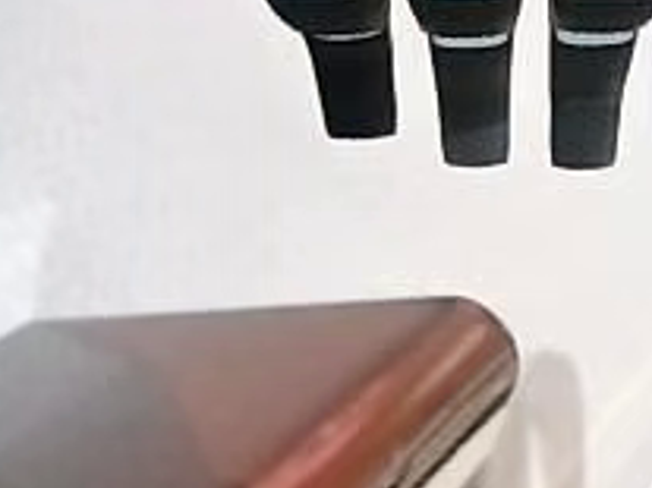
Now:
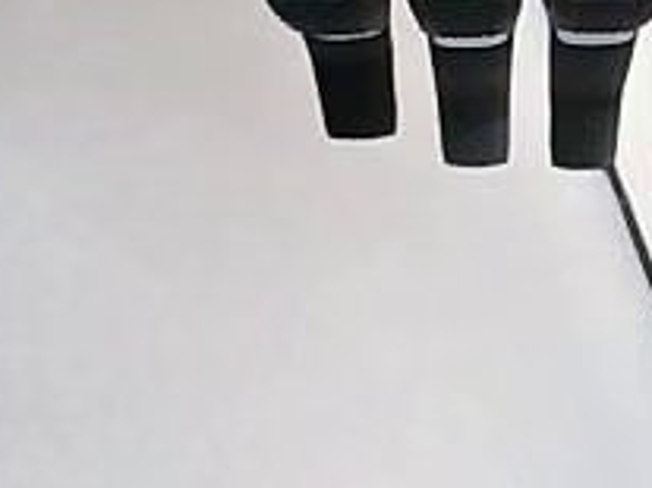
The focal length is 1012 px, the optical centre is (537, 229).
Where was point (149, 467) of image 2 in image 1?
[308, 158]
